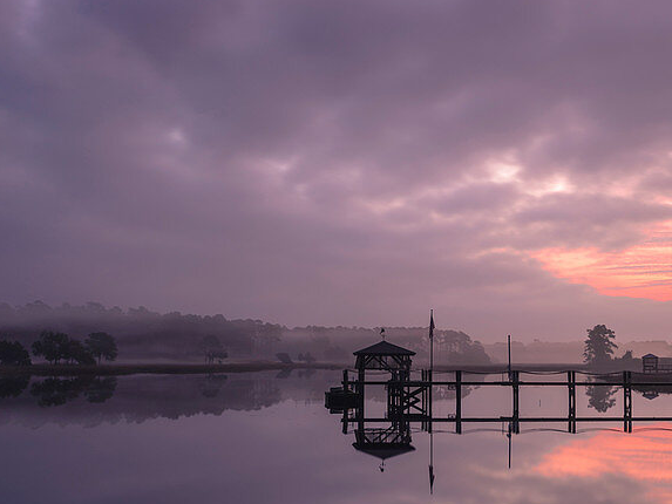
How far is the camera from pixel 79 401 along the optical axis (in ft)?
202

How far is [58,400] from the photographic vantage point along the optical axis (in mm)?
63071

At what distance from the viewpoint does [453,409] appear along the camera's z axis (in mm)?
58792

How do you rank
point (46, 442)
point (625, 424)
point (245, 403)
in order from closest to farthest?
point (46, 442) → point (625, 424) → point (245, 403)

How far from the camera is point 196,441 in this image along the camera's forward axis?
113 ft

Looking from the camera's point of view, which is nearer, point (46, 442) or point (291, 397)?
point (46, 442)

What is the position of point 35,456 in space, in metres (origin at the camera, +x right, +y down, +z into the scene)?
(-11.17, 7.63, 29.11)

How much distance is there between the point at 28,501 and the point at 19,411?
32572 millimetres

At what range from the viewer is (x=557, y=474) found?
23.4 meters

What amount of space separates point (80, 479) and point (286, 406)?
36.1 metres

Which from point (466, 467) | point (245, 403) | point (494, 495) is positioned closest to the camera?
point (494, 495)

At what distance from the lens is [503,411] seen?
55987 mm

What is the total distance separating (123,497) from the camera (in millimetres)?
20977

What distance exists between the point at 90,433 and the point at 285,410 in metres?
18.6

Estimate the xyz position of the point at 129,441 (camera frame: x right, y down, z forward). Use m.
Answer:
(-9.09, 8.37, 34.24)

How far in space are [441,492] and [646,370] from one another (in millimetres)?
63658

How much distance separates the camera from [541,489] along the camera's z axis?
811 inches

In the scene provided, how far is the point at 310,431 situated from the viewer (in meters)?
38.3

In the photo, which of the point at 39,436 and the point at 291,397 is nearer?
the point at 39,436

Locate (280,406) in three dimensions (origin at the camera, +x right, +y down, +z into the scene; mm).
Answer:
(-4195, 11962, 59280)

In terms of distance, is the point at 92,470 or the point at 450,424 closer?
the point at 92,470

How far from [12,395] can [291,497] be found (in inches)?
2268

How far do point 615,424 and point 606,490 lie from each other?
2387cm
